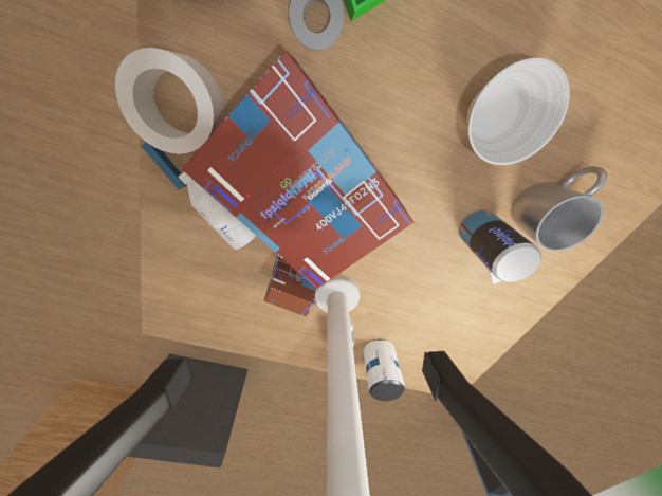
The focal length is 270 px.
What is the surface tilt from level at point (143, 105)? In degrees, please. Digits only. 90
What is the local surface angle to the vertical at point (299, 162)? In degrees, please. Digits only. 90
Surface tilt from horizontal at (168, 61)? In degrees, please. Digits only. 0
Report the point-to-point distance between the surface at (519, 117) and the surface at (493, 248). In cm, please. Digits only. 18.5
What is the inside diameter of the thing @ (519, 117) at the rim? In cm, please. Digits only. 11.2
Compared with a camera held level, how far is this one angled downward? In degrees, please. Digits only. 59
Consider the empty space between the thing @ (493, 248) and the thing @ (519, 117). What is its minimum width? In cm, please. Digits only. 9.3
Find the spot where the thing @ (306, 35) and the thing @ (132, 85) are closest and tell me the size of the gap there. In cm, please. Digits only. 11.9
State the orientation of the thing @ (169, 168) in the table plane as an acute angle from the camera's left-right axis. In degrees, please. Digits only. 62
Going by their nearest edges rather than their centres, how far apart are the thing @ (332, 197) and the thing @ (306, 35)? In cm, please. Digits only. 1.7
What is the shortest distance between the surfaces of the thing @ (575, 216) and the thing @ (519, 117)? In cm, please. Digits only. 8.3
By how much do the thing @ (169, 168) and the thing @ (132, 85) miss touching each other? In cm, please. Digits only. 1.6
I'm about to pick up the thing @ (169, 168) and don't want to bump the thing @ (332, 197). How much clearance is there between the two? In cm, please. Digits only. 6.3
